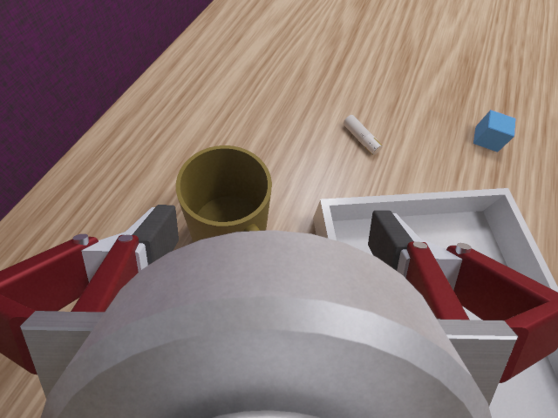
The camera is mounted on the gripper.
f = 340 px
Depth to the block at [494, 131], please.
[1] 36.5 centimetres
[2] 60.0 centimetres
[1]
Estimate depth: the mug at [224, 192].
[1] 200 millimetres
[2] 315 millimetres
[2]
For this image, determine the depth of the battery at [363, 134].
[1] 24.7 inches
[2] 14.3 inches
[2]
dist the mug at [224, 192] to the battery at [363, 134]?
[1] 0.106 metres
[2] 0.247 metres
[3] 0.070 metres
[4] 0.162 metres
[4]
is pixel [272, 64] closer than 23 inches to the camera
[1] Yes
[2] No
[1]
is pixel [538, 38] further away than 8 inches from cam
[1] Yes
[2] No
[1]
